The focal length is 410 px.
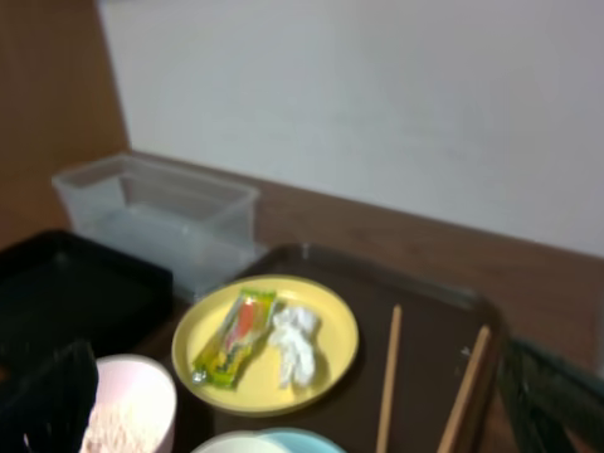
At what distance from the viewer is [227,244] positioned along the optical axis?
512 mm

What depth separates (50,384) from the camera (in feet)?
0.259

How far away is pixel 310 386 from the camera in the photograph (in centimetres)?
37.1

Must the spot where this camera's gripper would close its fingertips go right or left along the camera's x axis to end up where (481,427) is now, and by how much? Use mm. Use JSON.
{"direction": "right", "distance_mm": 150}

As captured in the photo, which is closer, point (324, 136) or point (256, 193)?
point (256, 193)

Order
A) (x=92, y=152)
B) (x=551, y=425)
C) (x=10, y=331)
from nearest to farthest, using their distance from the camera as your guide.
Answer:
(x=551, y=425) → (x=10, y=331) → (x=92, y=152)

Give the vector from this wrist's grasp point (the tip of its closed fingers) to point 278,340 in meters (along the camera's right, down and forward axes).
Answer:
(-0.019, 0.075, 0.296)

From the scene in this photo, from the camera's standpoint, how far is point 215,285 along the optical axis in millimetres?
508

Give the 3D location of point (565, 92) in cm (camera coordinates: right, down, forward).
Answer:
(31.6, -16.1, 49.5)

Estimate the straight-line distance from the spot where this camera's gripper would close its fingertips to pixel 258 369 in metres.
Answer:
0.318

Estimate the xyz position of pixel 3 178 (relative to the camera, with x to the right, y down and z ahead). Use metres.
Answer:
(-0.640, -0.104, 0.847)

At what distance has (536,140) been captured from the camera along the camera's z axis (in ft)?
1.745

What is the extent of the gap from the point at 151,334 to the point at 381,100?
0.460 m

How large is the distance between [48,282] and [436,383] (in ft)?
1.620

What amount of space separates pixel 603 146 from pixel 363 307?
0.348m

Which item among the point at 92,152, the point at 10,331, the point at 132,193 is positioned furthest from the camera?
the point at 92,152

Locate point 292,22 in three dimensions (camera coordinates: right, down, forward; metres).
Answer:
(-0.015, -0.329, 0.653)

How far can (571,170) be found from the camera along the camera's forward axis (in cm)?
52.3

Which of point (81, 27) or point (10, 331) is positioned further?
point (81, 27)

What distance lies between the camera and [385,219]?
660 millimetres

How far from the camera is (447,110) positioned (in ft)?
1.896

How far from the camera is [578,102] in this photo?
0.492 m

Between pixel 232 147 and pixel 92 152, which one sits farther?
pixel 92 152

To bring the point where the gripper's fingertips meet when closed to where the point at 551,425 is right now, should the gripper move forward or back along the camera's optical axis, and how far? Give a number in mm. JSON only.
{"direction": "back", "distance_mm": 20}

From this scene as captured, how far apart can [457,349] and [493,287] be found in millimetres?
125

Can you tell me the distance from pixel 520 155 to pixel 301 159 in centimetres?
35.8

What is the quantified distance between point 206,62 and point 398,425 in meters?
0.712
